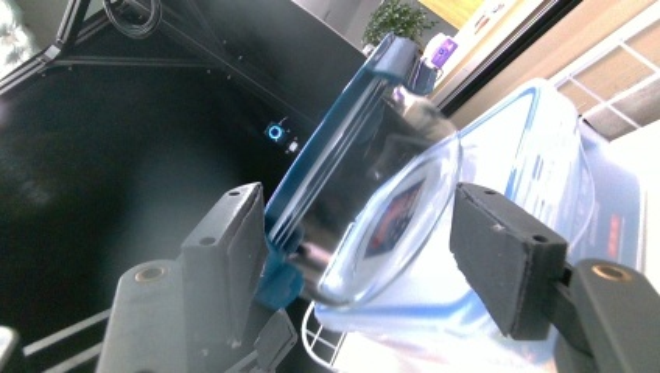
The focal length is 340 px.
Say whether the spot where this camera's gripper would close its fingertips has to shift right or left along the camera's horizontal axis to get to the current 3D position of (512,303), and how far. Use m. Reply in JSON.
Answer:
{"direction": "right", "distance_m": 0.031}

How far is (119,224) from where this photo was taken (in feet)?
3.812

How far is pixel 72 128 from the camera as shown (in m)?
1.196

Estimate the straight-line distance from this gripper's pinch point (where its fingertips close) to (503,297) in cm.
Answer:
5.1

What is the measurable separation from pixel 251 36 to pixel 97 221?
34.68 inches

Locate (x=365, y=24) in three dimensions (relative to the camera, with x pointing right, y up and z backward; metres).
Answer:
(0.432, 1.970, -4.097)

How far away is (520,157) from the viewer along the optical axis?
0.129m

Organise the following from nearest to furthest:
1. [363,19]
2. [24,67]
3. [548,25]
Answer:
[548,25] → [24,67] → [363,19]

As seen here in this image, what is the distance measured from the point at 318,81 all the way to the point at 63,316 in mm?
1147

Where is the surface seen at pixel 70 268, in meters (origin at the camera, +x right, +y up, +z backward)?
(-0.817, -0.260, -1.060)

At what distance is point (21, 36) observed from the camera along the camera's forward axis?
2510mm

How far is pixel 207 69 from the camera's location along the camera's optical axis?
4.793ft

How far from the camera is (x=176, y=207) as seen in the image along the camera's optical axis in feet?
4.115

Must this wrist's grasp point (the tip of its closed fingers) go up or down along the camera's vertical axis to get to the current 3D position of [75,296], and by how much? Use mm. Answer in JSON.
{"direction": "down", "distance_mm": 335}

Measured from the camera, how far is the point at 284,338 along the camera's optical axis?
228 millimetres

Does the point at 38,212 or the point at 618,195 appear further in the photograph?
the point at 38,212

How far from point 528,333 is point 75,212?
1.376 m

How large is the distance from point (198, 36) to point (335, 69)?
1.981 feet

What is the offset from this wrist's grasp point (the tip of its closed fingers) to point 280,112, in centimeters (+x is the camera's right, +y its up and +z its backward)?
(-22.4, 33.3, -139.3)

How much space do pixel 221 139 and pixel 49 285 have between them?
0.752 metres

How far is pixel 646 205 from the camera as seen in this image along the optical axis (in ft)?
0.487

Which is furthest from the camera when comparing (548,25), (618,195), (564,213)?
(548,25)

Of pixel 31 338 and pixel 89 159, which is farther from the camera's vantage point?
pixel 89 159

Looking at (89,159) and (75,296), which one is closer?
(75,296)

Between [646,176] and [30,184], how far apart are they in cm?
146.2

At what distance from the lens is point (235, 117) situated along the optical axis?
57.73 inches

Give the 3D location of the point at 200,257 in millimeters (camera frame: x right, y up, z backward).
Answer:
(-26, -14, -68)
